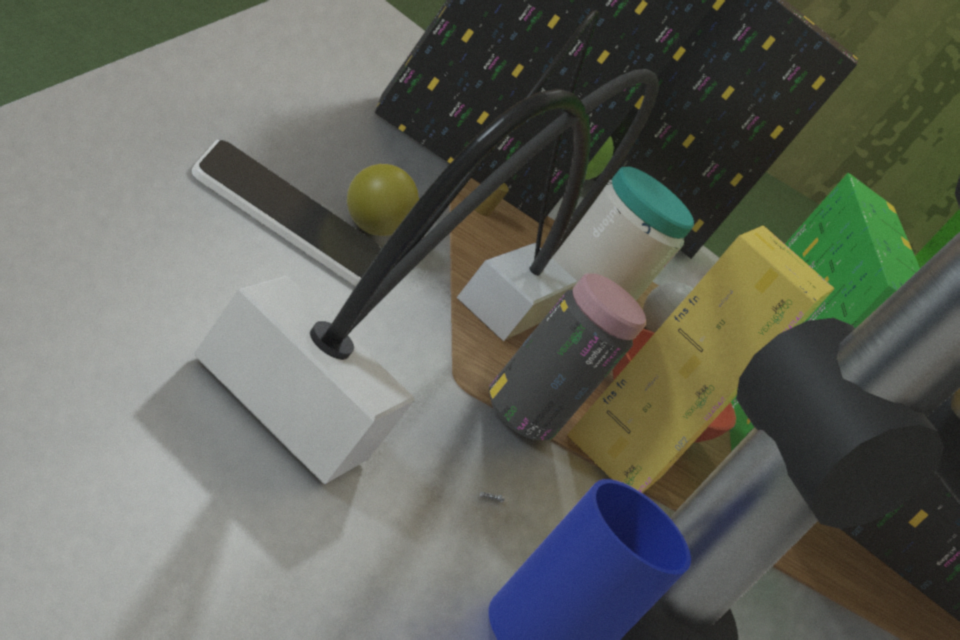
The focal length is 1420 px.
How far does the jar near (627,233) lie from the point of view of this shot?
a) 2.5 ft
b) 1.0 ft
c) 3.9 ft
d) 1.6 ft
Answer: c) 3.9 ft
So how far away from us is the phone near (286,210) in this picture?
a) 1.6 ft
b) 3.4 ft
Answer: b) 3.4 ft
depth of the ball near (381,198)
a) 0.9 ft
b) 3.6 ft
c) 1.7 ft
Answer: b) 3.6 ft
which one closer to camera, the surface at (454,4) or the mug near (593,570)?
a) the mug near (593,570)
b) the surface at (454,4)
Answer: a) the mug near (593,570)
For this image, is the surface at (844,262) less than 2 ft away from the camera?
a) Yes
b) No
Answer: b) No
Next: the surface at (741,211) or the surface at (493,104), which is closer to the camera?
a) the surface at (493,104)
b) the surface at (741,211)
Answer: a) the surface at (493,104)
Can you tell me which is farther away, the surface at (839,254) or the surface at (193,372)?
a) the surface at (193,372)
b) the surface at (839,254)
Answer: b) the surface at (839,254)
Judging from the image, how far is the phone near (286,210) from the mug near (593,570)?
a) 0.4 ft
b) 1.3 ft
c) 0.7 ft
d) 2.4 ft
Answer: b) 1.3 ft
